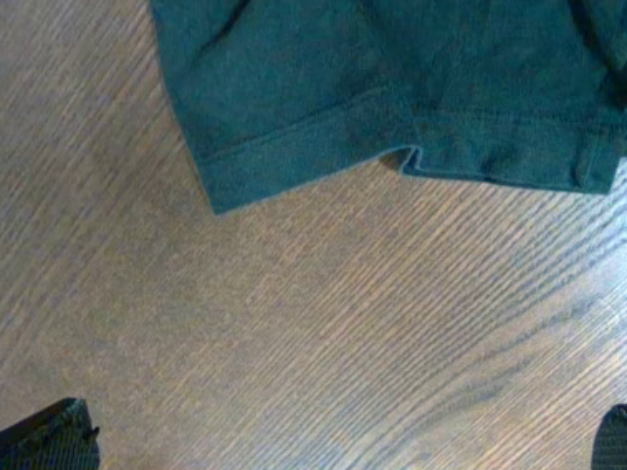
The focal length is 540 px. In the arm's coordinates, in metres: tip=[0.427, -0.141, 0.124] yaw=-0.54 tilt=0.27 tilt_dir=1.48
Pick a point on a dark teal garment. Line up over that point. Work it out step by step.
Dark teal garment: pixel (520, 60)
Going straight down, the gripper lands at: (382, 259)
Offset right in the picture ≈ 0.050 m
Offset up in the picture ≈ 0.079 m
Picture right, in the arm's axes = (cos(yaw), sin(yaw)) = (cos(-0.54), sin(-0.54)) = (0.858, -0.514)
Picture up, in the arm's axes = (-sin(yaw), cos(yaw)) = (0.514, 0.858)
Move = offset right × picture right + offset up × picture up = 0.050 × (0.858, -0.514) + 0.079 × (0.514, 0.858) = (0.084, 0.042) m
Goal = tip + move = (0.427, -0.141) + (0.084, 0.042) = (0.511, -0.099) m
Distance to move = √(0.084² + 0.042²) = 0.094 m
Already lined up (within 0.02 m)? 0.094 ≥ 0.02, so no
